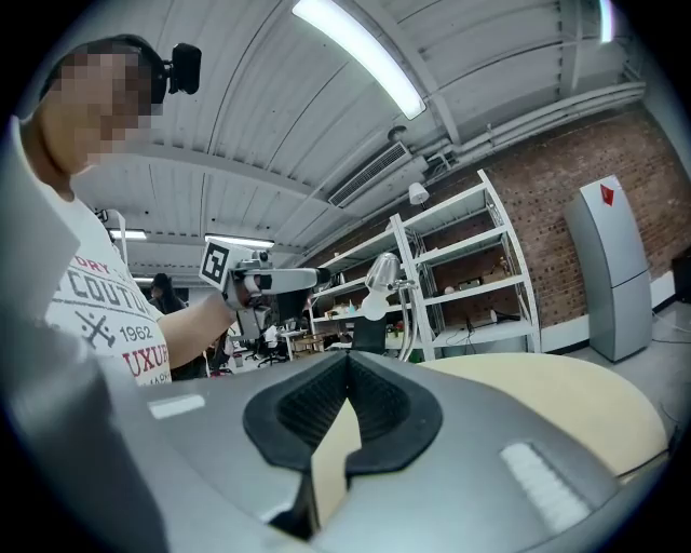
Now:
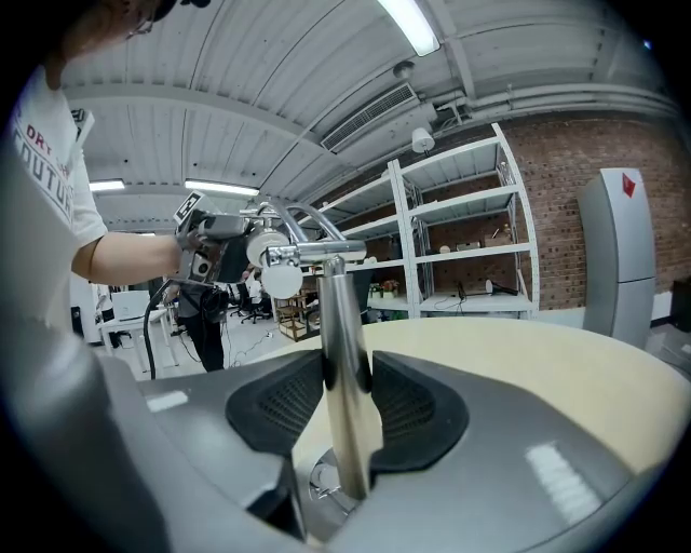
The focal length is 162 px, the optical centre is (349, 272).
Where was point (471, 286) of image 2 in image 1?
[478, 317]
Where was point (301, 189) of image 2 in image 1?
[311, 238]
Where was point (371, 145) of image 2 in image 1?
[373, 198]
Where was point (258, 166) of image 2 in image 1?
[272, 221]
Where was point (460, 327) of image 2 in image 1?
[464, 365]
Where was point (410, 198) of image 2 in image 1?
[412, 242]
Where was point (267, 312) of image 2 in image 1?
[283, 356]
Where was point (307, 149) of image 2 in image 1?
[315, 205]
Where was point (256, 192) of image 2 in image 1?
[271, 244]
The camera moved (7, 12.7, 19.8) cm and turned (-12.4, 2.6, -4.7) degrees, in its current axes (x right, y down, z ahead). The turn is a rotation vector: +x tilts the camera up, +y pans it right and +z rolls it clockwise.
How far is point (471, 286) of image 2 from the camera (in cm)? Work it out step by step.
In image 1: (478, 317)
Lens distortion: too large to triangulate
Estimated depth ≈ 153.0 cm
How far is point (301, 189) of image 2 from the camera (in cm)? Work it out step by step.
In image 1: (311, 238)
Lens distortion: too large to triangulate
Estimated depth ≈ 319.8 cm
